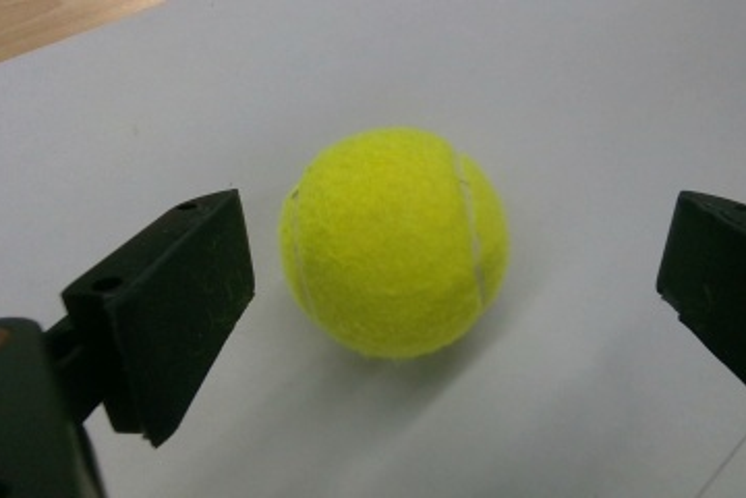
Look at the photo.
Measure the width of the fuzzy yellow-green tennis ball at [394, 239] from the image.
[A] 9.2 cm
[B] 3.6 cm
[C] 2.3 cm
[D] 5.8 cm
[D]
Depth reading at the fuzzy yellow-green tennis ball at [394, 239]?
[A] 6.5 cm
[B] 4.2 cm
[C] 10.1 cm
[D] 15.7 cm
[C]
